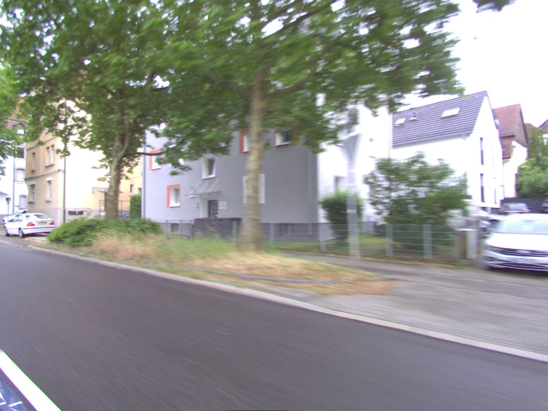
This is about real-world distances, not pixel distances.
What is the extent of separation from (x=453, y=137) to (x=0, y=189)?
52.7 m

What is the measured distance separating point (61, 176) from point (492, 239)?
3242 centimetres

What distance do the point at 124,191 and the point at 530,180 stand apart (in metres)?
37.6

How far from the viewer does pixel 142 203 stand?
84.8 ft

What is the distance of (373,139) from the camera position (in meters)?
21.9

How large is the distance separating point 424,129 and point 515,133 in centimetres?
1348

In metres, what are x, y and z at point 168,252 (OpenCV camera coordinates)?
(-2.60, 1.12, 8.27)

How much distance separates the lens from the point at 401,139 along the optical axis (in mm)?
28819

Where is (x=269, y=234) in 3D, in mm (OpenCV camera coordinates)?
(-269, 1504, 18149)

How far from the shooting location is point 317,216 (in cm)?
1629

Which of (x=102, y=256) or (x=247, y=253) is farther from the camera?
(x=102, y=256)

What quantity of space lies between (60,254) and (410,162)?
1215 cm

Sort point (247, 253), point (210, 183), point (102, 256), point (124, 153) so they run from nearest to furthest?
point (247, 253)
point (102, 256)
point (124, 153)
point (210, 183)

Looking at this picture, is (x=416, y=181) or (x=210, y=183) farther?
(x=210, y=183)

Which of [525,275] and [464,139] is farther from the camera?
[464,139]

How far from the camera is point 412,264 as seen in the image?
35.1 feet

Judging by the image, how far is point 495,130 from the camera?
98.5 ft

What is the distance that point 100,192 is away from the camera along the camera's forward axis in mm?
32822

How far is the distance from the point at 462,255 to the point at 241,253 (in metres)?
6.71

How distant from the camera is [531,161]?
1481 inches

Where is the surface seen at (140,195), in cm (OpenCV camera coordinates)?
(-1225, -86, 3091)

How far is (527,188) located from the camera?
3147 cm

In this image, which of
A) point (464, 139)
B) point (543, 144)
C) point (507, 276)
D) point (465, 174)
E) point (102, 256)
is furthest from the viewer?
point (543, 144)
